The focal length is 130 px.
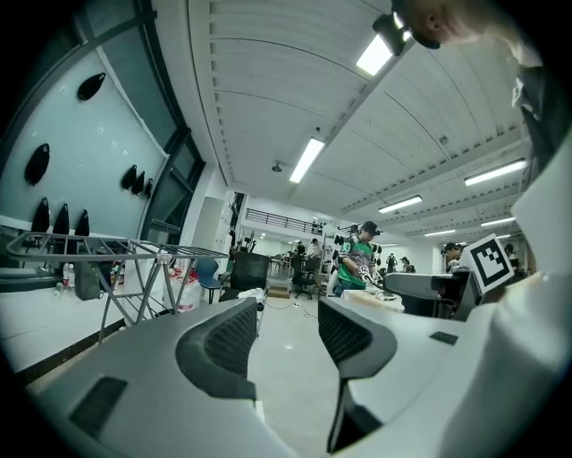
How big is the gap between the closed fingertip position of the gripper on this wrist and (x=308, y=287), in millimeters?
3963

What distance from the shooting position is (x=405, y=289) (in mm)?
144

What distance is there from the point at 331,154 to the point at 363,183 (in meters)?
1.170

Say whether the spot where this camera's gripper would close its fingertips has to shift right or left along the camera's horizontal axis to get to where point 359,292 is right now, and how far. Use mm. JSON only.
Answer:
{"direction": "right", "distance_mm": 719}

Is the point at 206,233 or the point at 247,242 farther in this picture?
the point at 247,242

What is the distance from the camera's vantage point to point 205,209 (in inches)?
91.34

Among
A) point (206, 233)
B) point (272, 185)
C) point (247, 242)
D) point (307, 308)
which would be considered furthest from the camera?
point (247, 242)

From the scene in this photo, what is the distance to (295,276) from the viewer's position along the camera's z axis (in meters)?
3.555

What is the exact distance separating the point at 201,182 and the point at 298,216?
10.208 ft

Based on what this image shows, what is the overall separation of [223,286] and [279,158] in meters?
2.492

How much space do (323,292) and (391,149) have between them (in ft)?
11.757

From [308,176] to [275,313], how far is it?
2.788 m

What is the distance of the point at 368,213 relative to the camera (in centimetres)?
405.7

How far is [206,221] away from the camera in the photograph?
7.527 ft

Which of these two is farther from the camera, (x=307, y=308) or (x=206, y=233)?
(x=307, y=308)

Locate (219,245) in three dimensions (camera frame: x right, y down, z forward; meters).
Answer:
(-1.402, 0.361, 2.612)

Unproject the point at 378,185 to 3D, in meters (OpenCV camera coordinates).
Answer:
(2.064, -0.965, 2.671)

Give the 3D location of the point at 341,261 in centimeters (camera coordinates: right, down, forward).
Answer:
(69.8, 43.2, 164.8)

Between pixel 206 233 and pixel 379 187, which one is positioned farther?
pixel 379 187

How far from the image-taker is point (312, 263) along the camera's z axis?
12.864 feet

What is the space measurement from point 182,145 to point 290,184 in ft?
8.377

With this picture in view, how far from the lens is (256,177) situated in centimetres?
339.6

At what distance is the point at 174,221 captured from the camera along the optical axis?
2.037 m

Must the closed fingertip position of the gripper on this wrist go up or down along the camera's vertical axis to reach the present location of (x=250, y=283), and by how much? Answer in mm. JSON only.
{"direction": "down", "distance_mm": 682}

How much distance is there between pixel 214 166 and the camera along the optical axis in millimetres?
2484

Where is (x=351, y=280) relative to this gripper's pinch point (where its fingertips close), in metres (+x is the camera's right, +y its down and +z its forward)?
(0.789, 0.598, 1.423)

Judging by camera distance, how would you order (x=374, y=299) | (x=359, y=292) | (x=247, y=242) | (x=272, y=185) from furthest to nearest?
1. (x=247, y=242)
2. (x=272, y=185)
3. (x=359, y=292)
4. (x=374, y=299)
